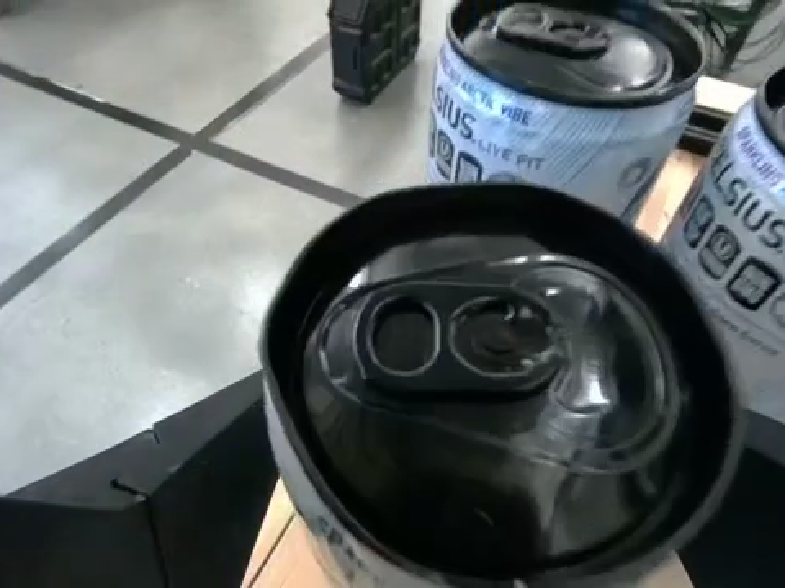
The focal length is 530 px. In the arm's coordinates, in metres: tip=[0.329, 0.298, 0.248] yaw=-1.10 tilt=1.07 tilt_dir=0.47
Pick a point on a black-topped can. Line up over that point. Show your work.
Black-topped can: at (502, 409)
Spot straight below the gripper: (462, 391)
Error right in the image ≈ 0.002 m
Error up in the image ≈ -0.023 m
Image right, in the arm's axes = (cos(yaw), sin(yaw)) = (cos(-1.10), sin(-1.10)) = (0.454, -0.891)
Image up, in the arm's axes = (-sin(yaw), cos(yaw)) = (0.891, 0.454)
Move = error right * image right + error up * image up = 0.002 * (0.454, -0.891) + (-0.023) * (0.891, 0.454) = (-0.020, -0.012) m
Goal = tip + move = (0.329, 0.298) + (-0.020, -0.012) = (0.309, 0.286) m
Length of the move = sqrt((-0.020)^2 + (-0.012)^2) = 0.023 m
Lined up before moving (within 0.02 m)? 0.023 >= 0.02, so no
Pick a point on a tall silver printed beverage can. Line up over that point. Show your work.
Tall silver printed beverage can: at (565, 80)
Spot straight below the gripper: (462, 391)
Error right in the image ≈ 0.019 m
Error up in the image ≈ 0.042 m
Image right, in the arm's axes = (cos(yaw), sin(yaw)) = (cos(-1.10), sin(-1.10)) = (0.454, -0.891)
Image up, in the arm's axes = (-sin(yaw), cos(yaw)) = (0.891, 0.454)
Move = error right * image right + error up * image up = 0.019 * (0.454, -0.891) + 0.042 * (0.891, 0.454) = (0.046, 0.002) m
Goal = tip + move = (0.329, 0.298) + (0.046, 0.002) = (0.375, 0.300) m
Length of the move = sqrt(0.046^2 + 0.002^2) = 0.046 m
Lined up before moving (within 0.02 m)? 0.046 >= 0.02, so no
